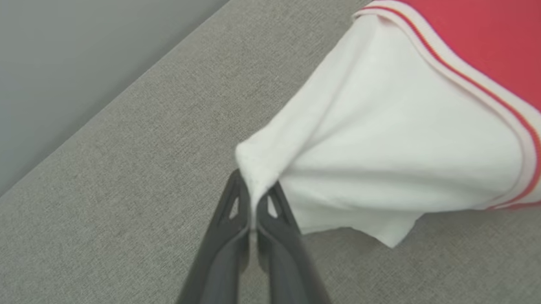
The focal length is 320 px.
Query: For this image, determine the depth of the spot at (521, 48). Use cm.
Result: approx. 15.5 centimeters
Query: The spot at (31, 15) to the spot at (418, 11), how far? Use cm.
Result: approx. 41.4 centimeters
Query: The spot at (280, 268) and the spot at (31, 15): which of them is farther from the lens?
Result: the spot at (31, 15)
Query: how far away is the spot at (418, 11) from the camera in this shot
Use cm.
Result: approx. 15.3 centimeters
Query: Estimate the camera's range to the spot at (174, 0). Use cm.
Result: approx. 46.0 centimeters
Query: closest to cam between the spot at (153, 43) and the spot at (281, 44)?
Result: the spot at (281, 44)
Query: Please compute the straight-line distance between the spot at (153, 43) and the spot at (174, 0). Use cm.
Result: approx. 7.6 centimeters
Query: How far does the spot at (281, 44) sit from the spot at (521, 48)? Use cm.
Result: approx. 15.3 centimeters
